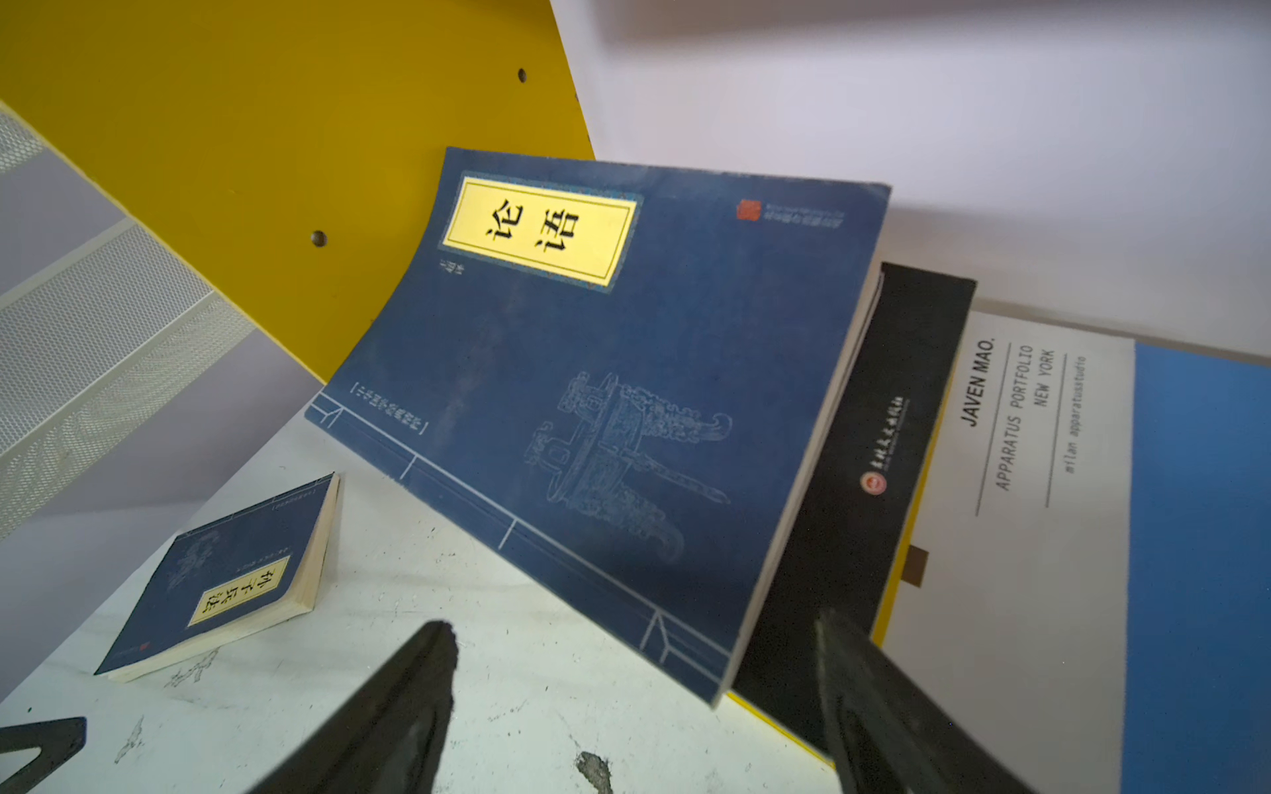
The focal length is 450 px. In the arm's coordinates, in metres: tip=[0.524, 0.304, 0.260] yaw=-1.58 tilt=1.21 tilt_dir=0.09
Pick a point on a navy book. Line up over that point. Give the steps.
Navy book: pixel (589, 382)
Where the gripper would land: (641, 657)
Error right in the image ≈ -0.011 m
Error up in the image ≈ 0.070 m
Image right, in the arm's axes = (cos(yaw), sin(yaw)) = (cos(-1.58), sin(-1.58)) = (-0.009, -1.000)
Image up, in the arm's axes = (-sin(yaw), cos(yaw)) = (1.000, -0.009)
Move = error right × image right + error up × image up = -0.011 × (-0.009, -1.000) + 0.070 × (1.000, -0.009) = (0.070, 0.010) m
Target = tip + move = (0.524, 0.304) + (0.070, 0.010) = (0.594, 0.314) m
Distance to move = √(0.070² + 0.010²) = 0.071 m
Already lined up (within 0.02 m)? 0.071 ≥ 0.02, so no
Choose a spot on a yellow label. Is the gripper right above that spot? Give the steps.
Yellow label: pixel (549, 229)
Where the gripper would land: (641, 657)
Error right in the image ≈ -0.024 m
Error up in the image ≈ 0.130 m
Image right, in the arm's axes = (cos(yaw), sin(yaw)) = (cos(-1.58), sin(-1.58)) = (-0.009, -1.000)
Image up, in the arm's axes = (-sin(yaw), cos(yaw)) = (1.000, -0.009)
Move = error right × image right + error up × image up = -0.024 × (-0.009, -1.000) + 0.130 × (1.000, -0.009) = (0.130, 0.023) m
Target = tip + move = (0.524, 0.304) + (0.130, 0.023) = (0.654, 0.327) m
Distance to move = √(0.130² + 0.023²) = 0.132 m
Lined up (within 0.02 m)? 0.132 ≥ 0.02, so no
